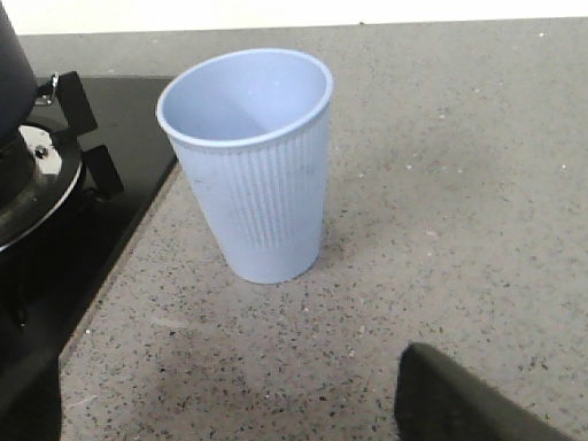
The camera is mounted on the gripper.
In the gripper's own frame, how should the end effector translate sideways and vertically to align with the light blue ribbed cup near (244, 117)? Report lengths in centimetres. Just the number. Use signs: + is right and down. 0.8, -2.4
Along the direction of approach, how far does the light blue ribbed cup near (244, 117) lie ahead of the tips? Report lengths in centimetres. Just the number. 20.4
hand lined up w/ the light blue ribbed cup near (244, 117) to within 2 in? yes
